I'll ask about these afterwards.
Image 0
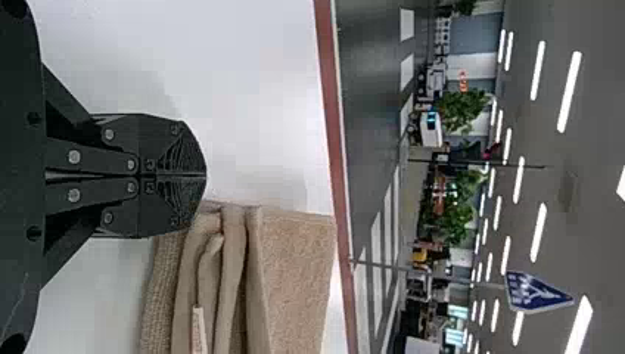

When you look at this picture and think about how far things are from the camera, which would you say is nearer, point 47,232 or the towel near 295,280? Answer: Point 47,232.
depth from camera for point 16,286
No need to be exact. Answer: 0.1 meters.
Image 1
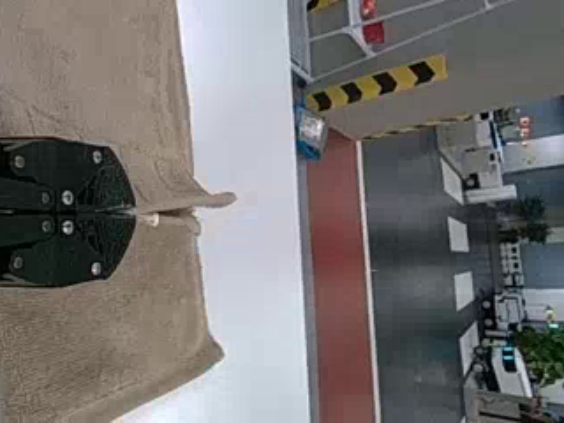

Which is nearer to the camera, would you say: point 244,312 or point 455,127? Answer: Point 244,312.
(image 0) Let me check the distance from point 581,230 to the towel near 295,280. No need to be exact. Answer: 5.2 meters.
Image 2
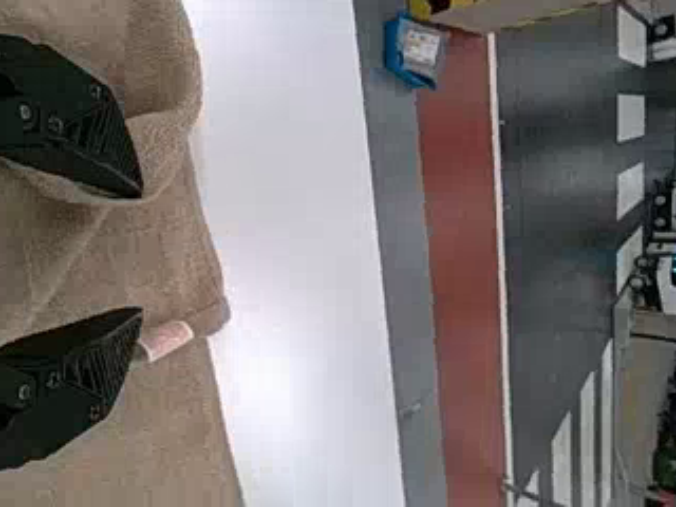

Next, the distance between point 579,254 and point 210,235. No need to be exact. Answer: 4.8 meters.
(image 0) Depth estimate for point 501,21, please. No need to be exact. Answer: 6.4 meters.
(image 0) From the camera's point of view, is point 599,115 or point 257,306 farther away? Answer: Point 599,115.
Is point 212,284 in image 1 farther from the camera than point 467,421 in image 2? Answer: Nope.
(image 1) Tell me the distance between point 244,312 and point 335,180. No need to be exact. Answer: 2.4 meters.
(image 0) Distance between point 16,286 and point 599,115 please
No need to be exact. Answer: 5.0 meters.
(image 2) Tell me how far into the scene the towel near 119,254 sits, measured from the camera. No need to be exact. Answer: 0.2 meters.
